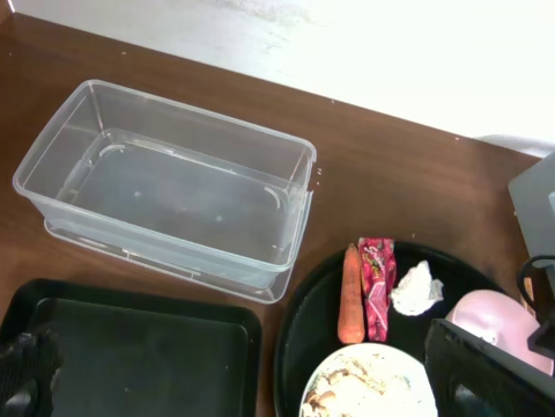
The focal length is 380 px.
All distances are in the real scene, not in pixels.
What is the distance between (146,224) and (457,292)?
43.5cm

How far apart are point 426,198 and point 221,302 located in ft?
1.220

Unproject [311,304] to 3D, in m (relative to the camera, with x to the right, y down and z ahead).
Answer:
(0.042, 0.121, 0.481)

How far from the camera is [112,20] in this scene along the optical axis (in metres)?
0.633

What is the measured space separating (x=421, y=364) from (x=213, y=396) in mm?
244

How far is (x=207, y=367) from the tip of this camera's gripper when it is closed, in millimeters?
360

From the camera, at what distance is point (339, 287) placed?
1.645 ft

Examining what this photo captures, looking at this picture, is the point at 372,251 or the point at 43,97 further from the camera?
the point at 43,97

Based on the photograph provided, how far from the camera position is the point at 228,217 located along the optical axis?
52.2 cm

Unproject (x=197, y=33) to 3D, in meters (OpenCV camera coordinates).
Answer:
(-0.138, -0.299, 0.629)

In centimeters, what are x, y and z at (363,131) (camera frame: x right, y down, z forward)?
(14.9, -13.5, 67.2)

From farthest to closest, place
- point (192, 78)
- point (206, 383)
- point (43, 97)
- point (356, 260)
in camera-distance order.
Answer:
point (192, 78), point (43, 97), point (356, 260), point (206, 383)

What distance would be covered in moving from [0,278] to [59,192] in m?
0.124

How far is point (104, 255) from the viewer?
17.97 inches

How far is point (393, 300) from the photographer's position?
1.611 feet

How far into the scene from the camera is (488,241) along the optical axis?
1.984 feet

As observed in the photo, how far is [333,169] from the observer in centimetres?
61.2

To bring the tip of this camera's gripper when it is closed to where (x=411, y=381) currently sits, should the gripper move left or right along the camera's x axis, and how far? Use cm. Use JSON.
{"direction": "right", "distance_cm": 16.4}

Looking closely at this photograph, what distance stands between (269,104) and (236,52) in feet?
0.352

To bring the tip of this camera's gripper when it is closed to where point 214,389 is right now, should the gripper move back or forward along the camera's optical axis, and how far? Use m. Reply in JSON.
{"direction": "forward", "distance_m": 0.312}

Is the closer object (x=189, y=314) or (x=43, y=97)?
(x=189, y=314)

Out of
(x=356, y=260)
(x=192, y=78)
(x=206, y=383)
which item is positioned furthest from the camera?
(x=192, y=78)

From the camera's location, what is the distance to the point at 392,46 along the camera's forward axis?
0.601 meters

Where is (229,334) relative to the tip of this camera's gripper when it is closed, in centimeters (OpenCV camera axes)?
(-4.9, 11.5, 34.6)

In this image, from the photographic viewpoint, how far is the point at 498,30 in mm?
560

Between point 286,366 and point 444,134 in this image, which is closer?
point 286,366

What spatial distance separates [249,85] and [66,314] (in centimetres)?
47.1
